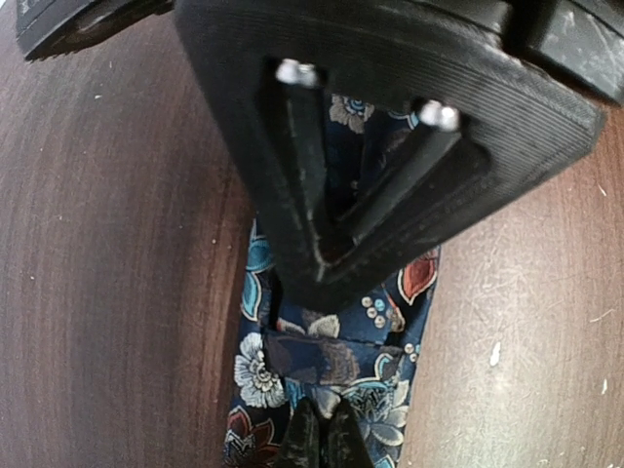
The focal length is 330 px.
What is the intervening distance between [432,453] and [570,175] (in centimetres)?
13.3

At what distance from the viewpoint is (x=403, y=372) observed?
99 millimetres

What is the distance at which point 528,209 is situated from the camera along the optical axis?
0.12 metres

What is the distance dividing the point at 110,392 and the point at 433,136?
0.15 m

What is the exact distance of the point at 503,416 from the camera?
102 mm

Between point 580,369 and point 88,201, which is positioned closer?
point 580,369

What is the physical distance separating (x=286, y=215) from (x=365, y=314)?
4.9cm

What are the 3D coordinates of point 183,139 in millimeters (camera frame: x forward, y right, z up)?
(133, -61, 46)

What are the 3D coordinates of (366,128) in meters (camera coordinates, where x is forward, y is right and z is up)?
(0.122, 0.018, 0.045)

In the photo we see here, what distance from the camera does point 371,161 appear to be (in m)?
0.12

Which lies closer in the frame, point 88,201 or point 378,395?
point 378,395

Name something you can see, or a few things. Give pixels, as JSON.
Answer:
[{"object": "floral tie", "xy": [253, 376]}]

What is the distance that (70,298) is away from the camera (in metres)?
0.12

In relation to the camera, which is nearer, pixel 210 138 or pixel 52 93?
pixel 210 138

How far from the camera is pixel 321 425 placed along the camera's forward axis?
0.08m

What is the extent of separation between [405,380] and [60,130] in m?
0.22

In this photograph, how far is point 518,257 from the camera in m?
0.11

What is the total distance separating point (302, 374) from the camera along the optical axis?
9.3cm
